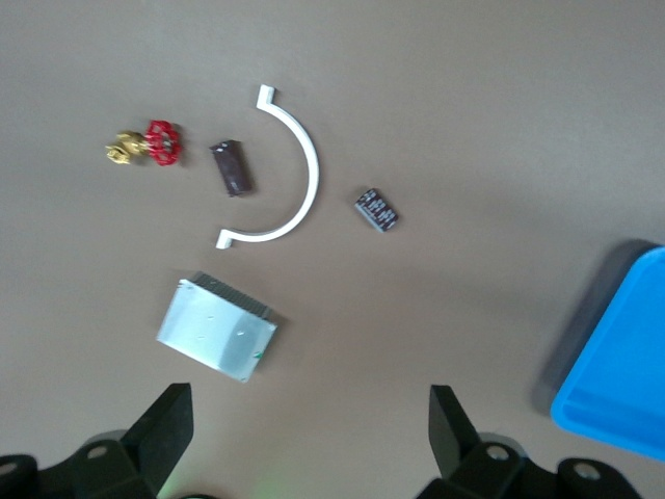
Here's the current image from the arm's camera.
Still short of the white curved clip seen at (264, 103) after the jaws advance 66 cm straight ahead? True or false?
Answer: False
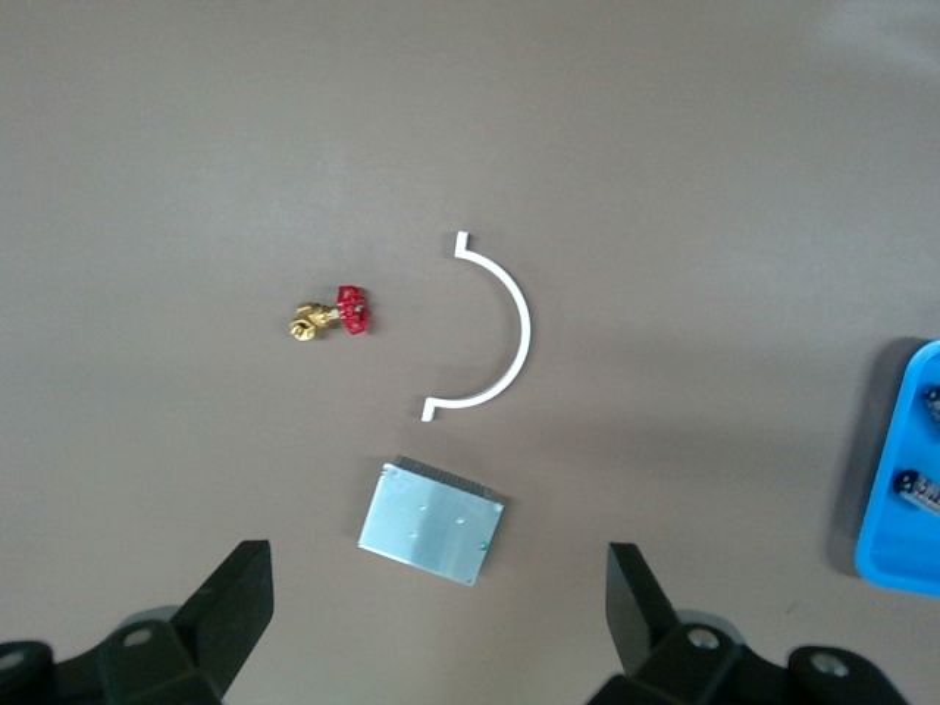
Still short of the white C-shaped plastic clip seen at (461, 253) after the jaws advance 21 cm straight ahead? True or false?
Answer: True
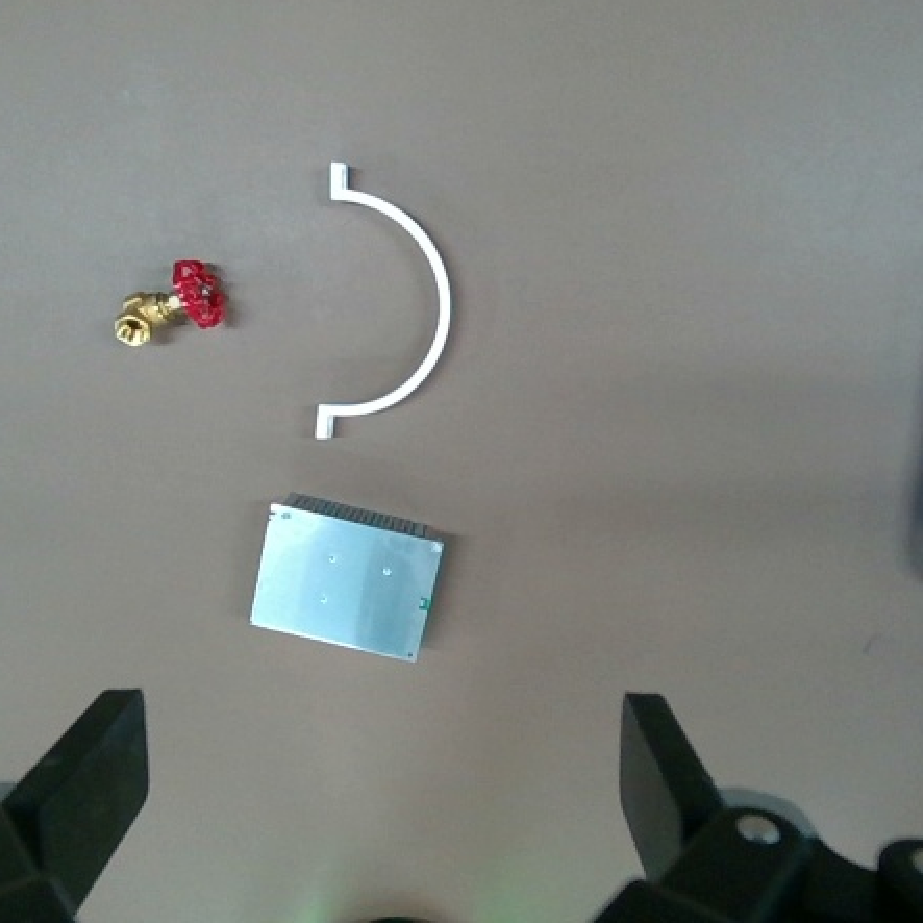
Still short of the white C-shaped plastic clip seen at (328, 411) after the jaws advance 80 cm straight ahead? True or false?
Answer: False
